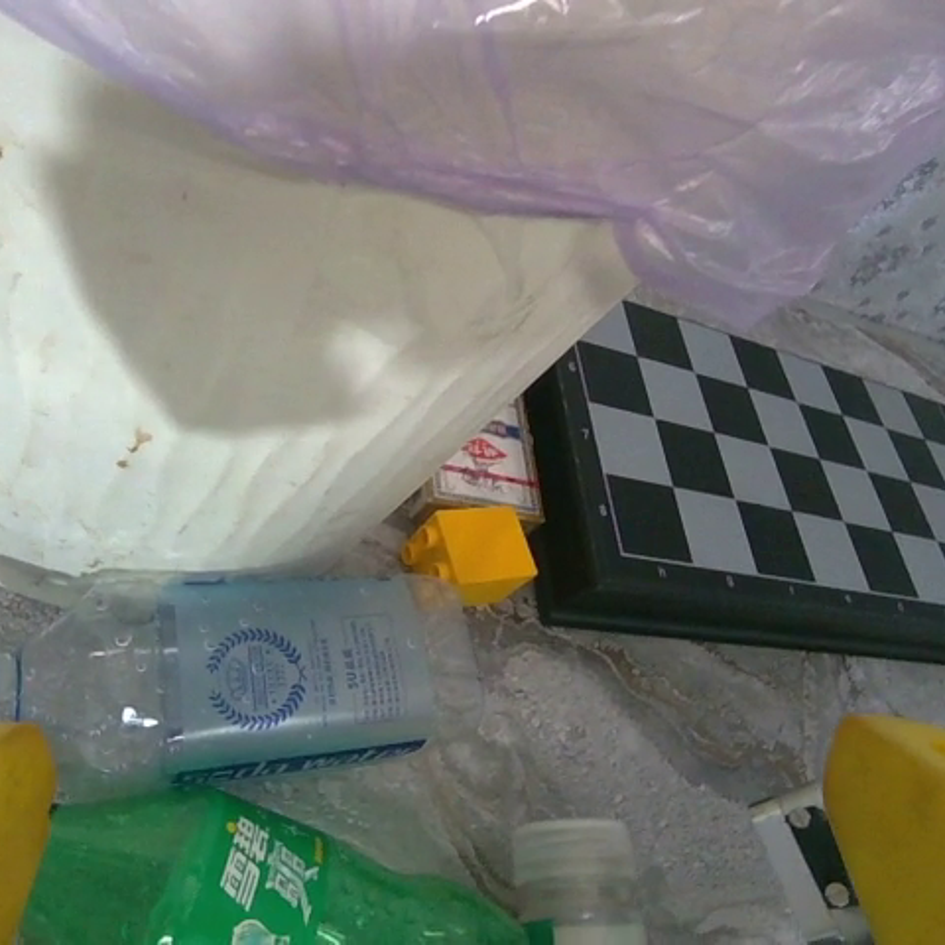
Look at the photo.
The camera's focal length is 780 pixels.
A person stands opposite the camera, facing it. Is 'reach left from the small yellow cube near column 469, row 554' the right advice for getting the green bottle near column 278, row 886?
[a] yes [b] no
b
Suppose something hits the small yellow cube near column 469, row 554 on the side next to the green bottle near column 278, row 886. Does the small yellow cube near column 469, row 554 move left or right in the image?
[a] right [b] left
a
If you ran a tape measure from the lens to each object, which of the green bottle near column 278, row 886 or the small yellow cube near column 469, row 554 would give the smaller reading?
[a] the green bottle [b] the small yellow cube
a
